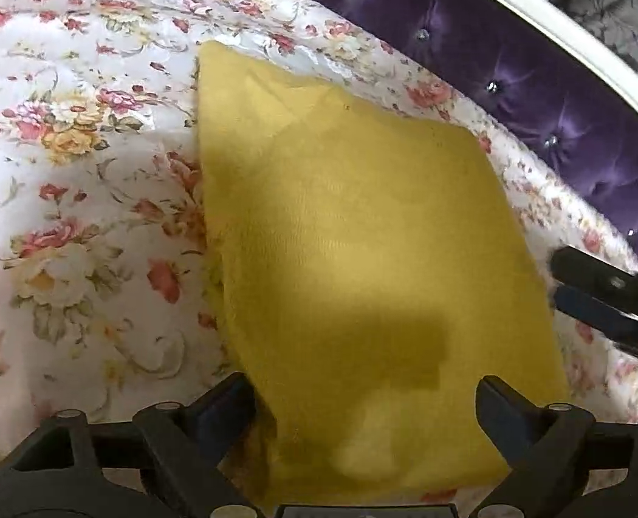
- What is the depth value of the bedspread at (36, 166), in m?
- 0.155 m
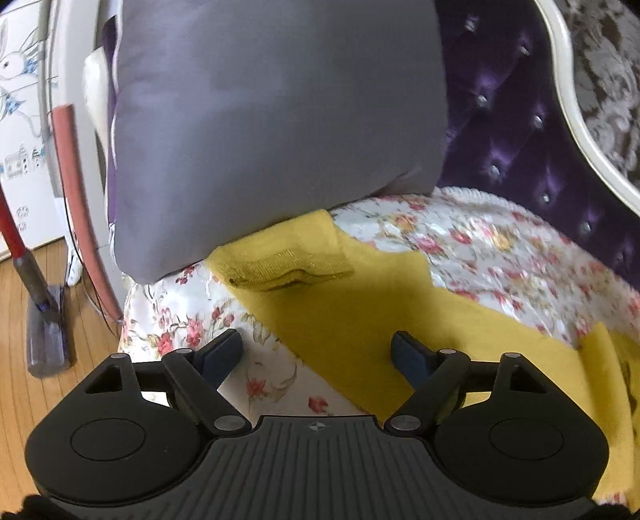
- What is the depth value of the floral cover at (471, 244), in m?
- 0.256 m
